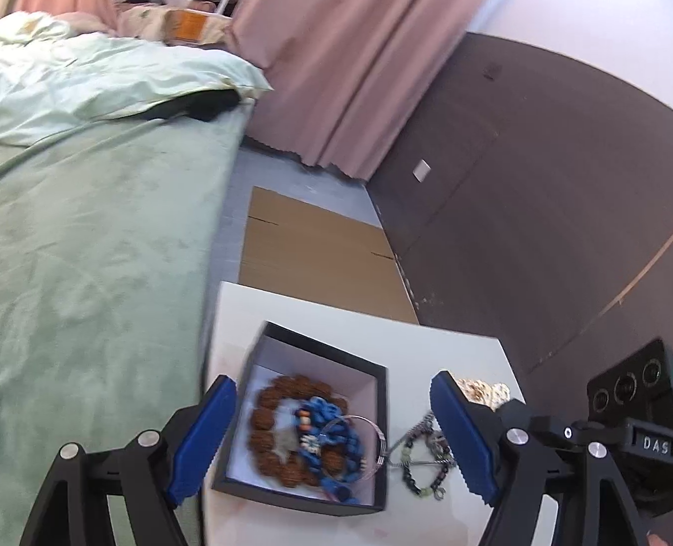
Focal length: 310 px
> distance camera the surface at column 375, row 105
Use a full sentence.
From where the picture was taken, the surface at column 375, row 105 is about 1.4 meters away.
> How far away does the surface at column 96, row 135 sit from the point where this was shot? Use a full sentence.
The range from the camera to the surface at column 96, row 135 is 0.4 meters.
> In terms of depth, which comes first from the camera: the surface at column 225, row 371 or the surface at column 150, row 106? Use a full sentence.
In the comparison between the surface at column 225, row 371 and the surface at column 150, row 106, the closer to the camera is the surface at column 225, row 371.
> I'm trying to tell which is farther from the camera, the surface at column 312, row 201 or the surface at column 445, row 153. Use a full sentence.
Between the surface at column 312, row 201 and the surface at column 445, row 153, the more distant from the lens is the surface at column 312, row 201.
